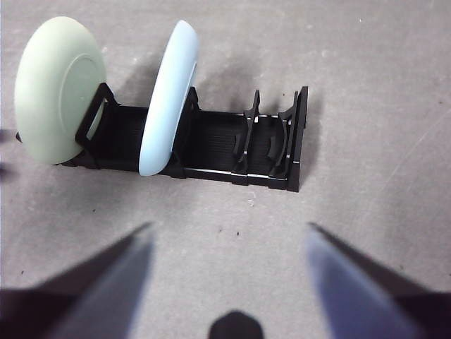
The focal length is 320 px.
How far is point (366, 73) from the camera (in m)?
0.515
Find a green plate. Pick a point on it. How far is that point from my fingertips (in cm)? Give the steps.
Where the fingertips would meet: pixel (230, 229), depth ~ 13.4 cm
Green plate: pixel (60, 88), depth ~ 38.2 cm
Forward = object depth - fingertip depth = 38.2 - 13.4 = 24.8 cm
Right of the fingertips ~ -20.3 cm
Down from the fingertips ~ -12.1 cm
Distance = sqrt(forward**2 + right**2 + down**2) = sqrt(24.8**2 + (-20.3)**2 + (-12.1)**2) = 34.3 cm
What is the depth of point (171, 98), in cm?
32.6
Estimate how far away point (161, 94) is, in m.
0.315
